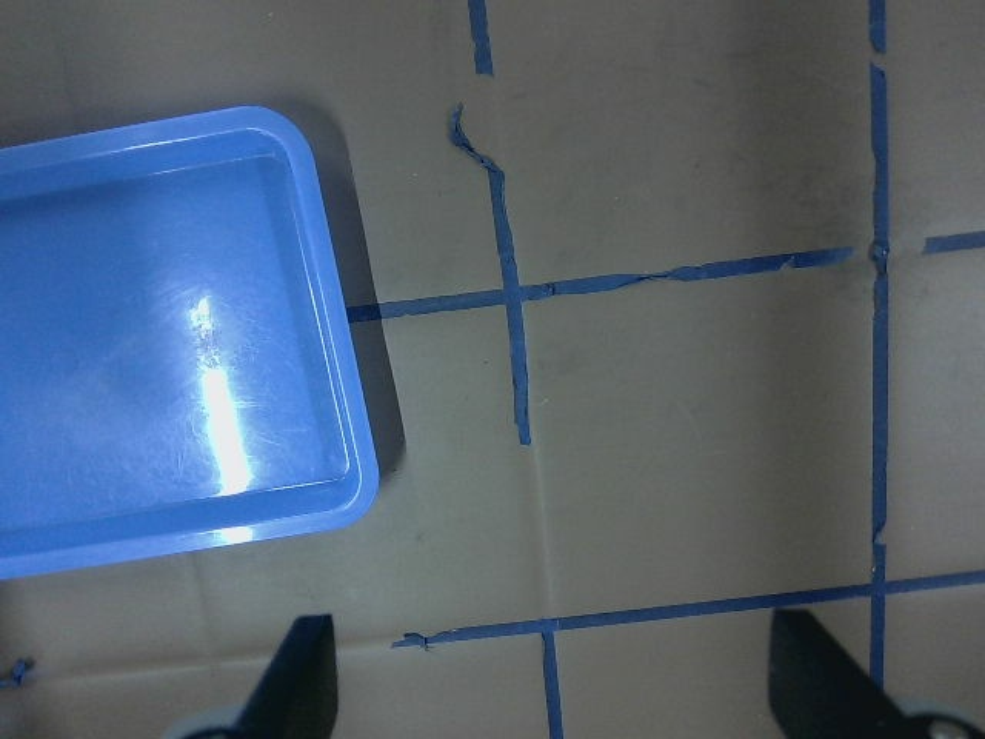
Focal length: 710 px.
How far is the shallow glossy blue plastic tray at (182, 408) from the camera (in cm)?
44.0
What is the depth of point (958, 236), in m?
0.453
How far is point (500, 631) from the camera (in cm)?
51.2
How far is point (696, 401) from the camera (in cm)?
47.5
